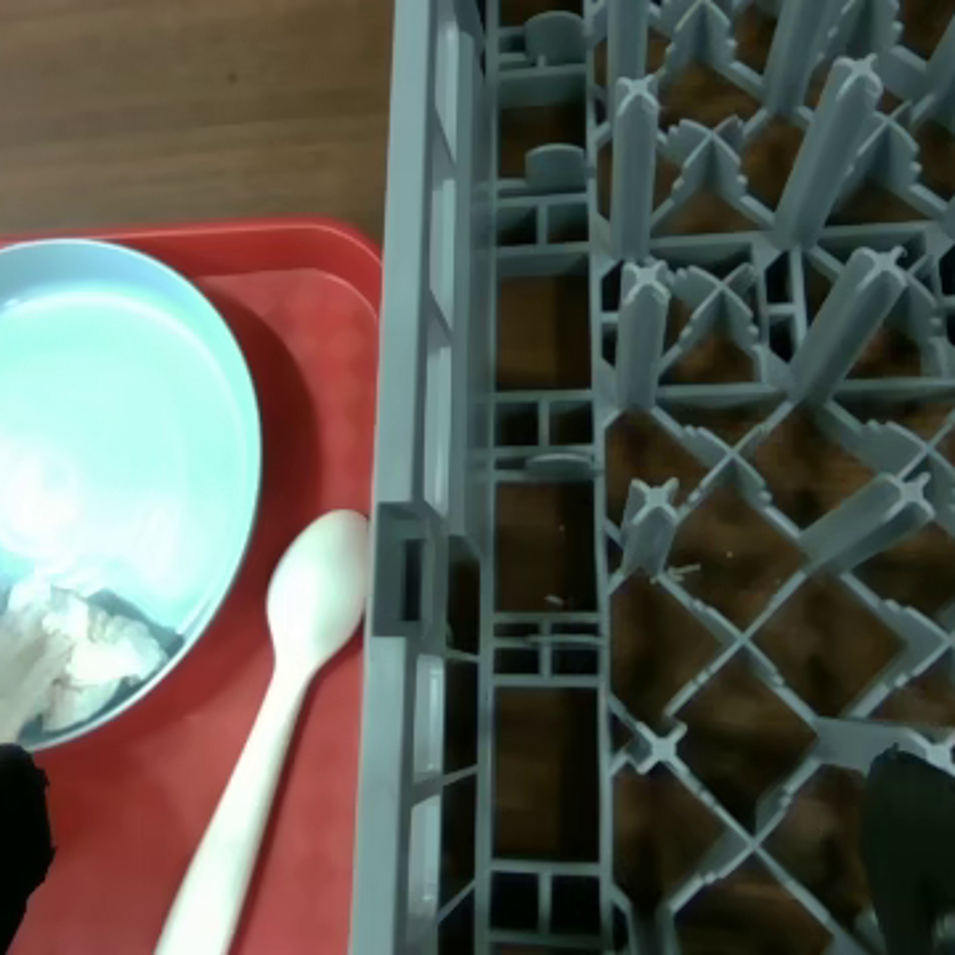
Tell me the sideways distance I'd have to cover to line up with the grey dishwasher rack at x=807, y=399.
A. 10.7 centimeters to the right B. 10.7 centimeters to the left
A. 10.7 centimeters to the right
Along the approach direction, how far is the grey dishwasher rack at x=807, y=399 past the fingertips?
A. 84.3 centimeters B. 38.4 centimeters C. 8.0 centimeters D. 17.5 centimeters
D. 17.5 centimeters
